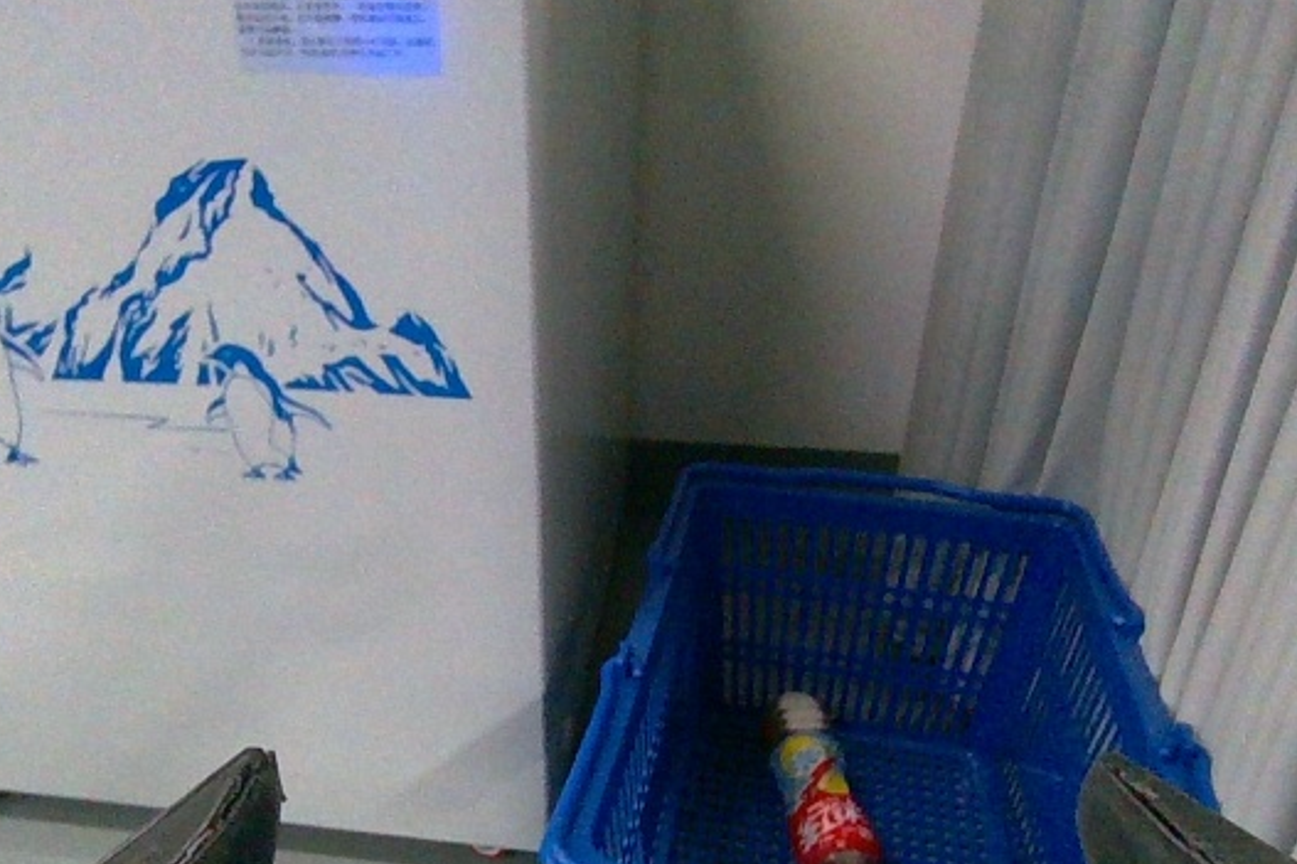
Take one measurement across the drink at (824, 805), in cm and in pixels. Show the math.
Actual size ≈ 5.3 cm
Edge pixels: (788, 820), (852, 794)
Size in the image = √((852 - 788)² + (820 - 794)²) = 69 px
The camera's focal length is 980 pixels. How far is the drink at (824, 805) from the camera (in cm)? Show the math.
Distance = focal length · actual size / size in the image = 980 · 5.3 / 69 = 75.3 cm
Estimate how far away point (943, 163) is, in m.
0.812
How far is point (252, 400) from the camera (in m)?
0.545
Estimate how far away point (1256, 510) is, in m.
0.465
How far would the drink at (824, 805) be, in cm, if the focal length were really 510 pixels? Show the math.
Distance = focal length · actual size / size in the image = 510 · 5.3 / 69 = 39.2 cm
